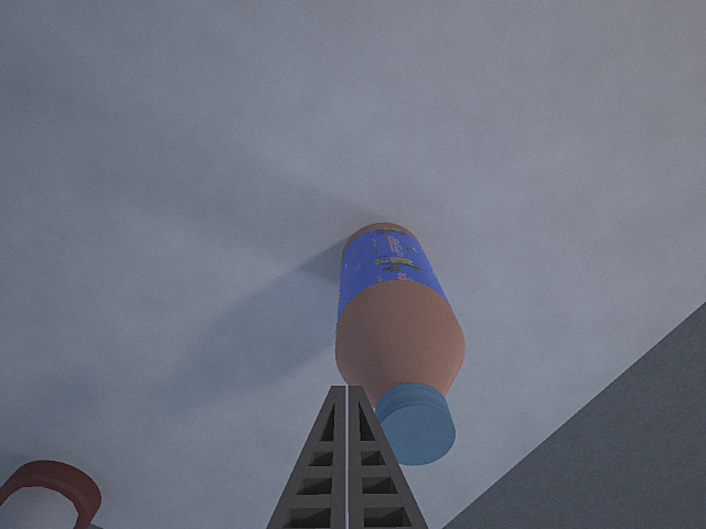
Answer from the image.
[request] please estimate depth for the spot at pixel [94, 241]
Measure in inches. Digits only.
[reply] 12.3
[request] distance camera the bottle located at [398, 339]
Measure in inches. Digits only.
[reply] 6.9
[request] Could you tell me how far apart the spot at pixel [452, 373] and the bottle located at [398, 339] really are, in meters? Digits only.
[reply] 0.032
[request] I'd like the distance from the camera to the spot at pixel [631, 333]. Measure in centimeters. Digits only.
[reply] 34.4
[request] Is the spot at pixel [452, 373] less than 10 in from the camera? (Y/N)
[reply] Y
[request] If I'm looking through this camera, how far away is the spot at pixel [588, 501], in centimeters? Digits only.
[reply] 171.3
